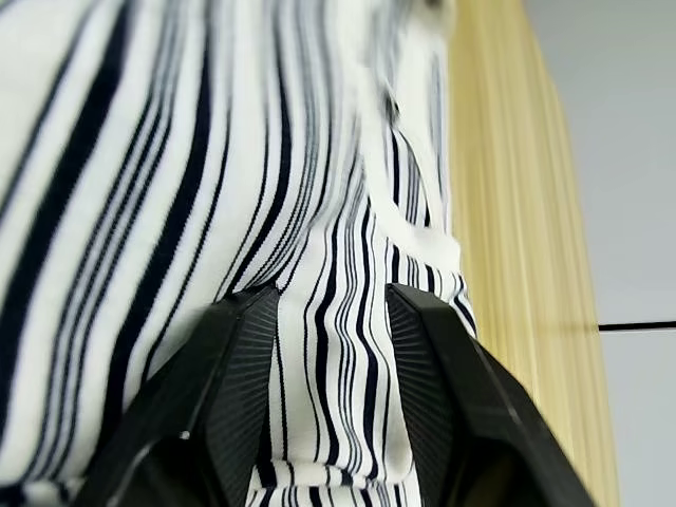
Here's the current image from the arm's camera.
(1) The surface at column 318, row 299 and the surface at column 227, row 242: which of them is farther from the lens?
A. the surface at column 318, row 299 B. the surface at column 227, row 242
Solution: A.
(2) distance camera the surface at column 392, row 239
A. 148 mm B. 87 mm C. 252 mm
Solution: A.
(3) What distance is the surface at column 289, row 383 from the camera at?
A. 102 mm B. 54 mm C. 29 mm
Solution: A.
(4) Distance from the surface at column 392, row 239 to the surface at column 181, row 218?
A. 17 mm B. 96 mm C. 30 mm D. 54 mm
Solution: B.
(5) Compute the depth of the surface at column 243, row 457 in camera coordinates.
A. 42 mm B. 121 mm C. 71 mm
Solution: C.
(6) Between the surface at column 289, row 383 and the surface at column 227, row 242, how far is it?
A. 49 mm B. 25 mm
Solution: A.
